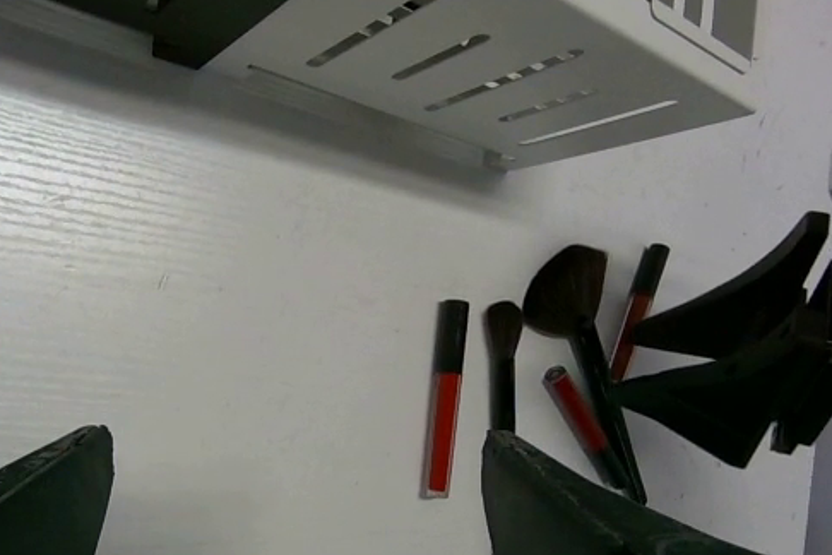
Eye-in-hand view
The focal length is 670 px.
The left-right offset of the black brush located at (567, 285) with respect to the end effector is fifteen centimetres right.
The remaining forward travel before the fingers are even with the black brush located at (567, 285) is twenty-one centimetres.
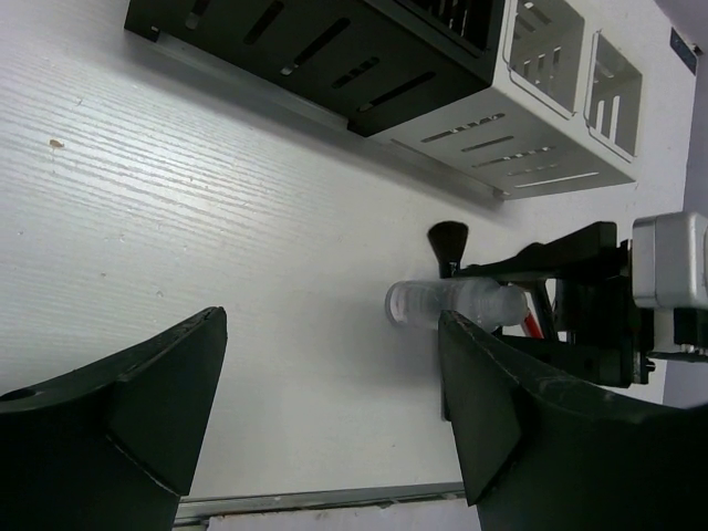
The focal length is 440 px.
The left-right offset of the black brush located at (446, 237) with respect to the end effector is ten centimetres right.
The remaining forward travel before the fingers are even with the black brush located at (446, 237) is twenty centimetres.
